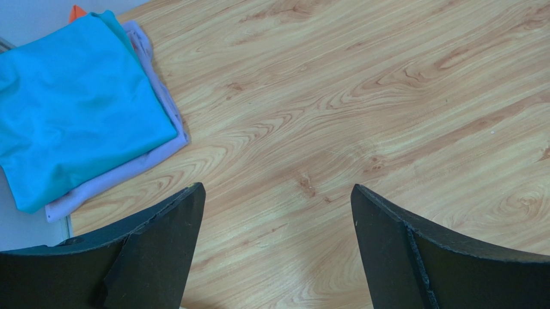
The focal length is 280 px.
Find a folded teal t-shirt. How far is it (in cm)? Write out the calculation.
Position in the image: (71, 109)
Edge pixels: (32, 42), (99, 174)
Size in pixels = sqrt((99 - 32)^2 + (174 - 42)^2) = 148 px
Real size ≈ 19.4 cm
Distance from the camera = focal length * real size / size in pixels = 280 * 19.4 / 148 = 36.7 cm
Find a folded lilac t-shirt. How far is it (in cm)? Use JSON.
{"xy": [155, 83], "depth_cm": 40.2}
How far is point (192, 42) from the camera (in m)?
0.450
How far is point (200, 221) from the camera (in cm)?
14.3
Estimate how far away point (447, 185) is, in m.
0.329
